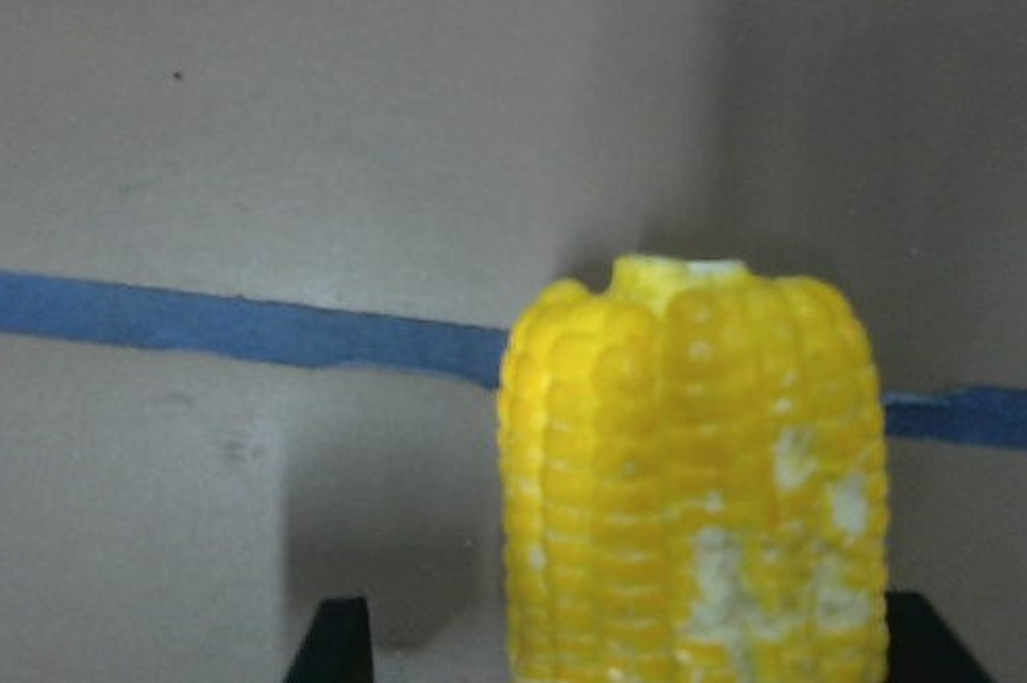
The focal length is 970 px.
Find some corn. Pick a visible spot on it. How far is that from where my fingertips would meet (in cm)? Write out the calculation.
Where the fingertips would meet: pixel (615, 633), depth ≈ 16.0 cm
Corn: pixel (694, 485), depth ≈ 11.3 cm
Ahead = object depth - fingertip depth = 11.3 - 16.0 = -4.7 cm
Right of the fingertips ≈ 0.6 cm
Down from the fingertips ≈ -3.4 cm
Straight-line distance = sqrt(ahead^2 + right^2 + down^2) = sqrt((-4.7)^2 + 0.6^2 + (-3.4)^2) = 5.8 cm
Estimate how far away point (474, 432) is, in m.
0.16
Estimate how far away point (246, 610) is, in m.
0.16
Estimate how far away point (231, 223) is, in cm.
15.8
